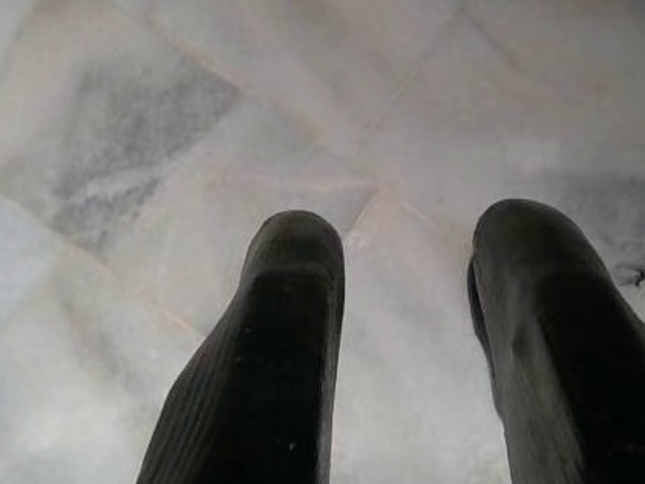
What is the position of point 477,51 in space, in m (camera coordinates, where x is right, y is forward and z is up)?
(0.156, 0.615, 0.193)

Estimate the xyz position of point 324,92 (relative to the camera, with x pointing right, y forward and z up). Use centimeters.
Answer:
(0.2, 64.7, 15.6)

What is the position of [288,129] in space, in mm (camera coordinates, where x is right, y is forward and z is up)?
(-35, 657, 119)

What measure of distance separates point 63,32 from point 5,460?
0.490m

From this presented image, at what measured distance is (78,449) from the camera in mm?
738

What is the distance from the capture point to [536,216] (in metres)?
0.090

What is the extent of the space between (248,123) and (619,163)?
0.381 metres

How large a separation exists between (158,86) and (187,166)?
0.301 ft

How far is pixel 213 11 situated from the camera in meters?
0.662

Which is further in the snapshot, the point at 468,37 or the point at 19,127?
the point at 19,127

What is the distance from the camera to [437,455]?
2.148 feet

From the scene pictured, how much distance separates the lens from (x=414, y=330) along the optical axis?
649 millimetres

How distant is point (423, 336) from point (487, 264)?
57.1 cm

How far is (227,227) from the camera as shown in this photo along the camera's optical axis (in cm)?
68.0

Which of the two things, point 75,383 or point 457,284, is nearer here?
point 457,284

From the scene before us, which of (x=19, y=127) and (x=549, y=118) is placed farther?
(x=19, y=127)

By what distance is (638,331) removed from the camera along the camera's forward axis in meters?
0.067

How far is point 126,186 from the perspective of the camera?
27.47 inches

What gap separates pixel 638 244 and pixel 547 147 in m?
0.132

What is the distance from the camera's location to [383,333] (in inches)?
25.81

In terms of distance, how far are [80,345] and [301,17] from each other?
1.426 feet
